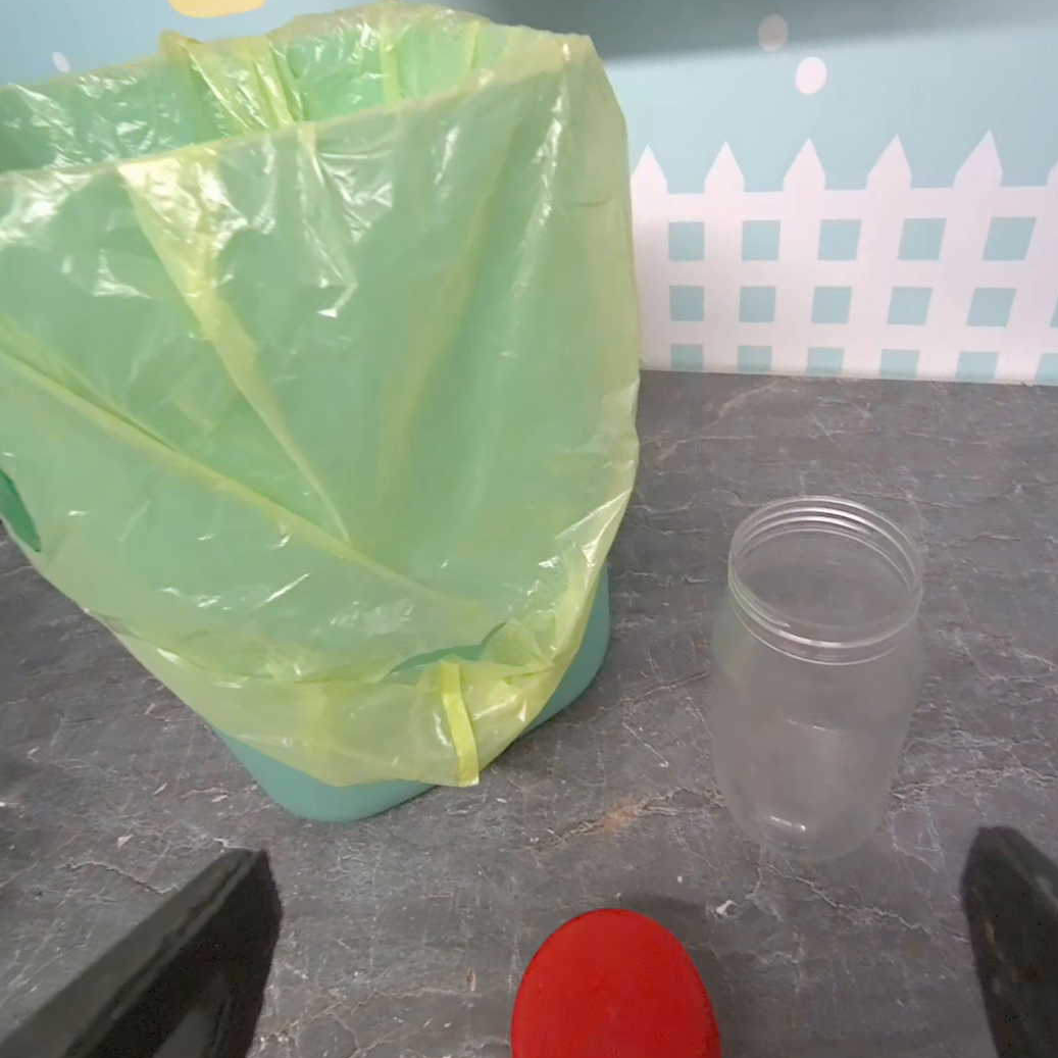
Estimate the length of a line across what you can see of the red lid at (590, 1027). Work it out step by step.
Actual span ≈ 6.7 cm
Edges: (511, 1027), (717, 1027)
Span in the image = 717 - 511 = 206 px
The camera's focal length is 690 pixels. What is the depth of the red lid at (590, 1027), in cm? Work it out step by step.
Distance from the camera = focal length × actual span / span in the image = 690 × 6.7 / 206 = 22.4 cm
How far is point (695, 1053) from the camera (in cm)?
21.7
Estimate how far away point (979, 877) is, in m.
0.09
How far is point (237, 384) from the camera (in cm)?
17.2
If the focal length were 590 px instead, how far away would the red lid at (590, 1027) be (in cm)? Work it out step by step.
Distance from the camera = focal length × actual span / span in the image = 590 × 6.7 / 206 = 19.2 cm
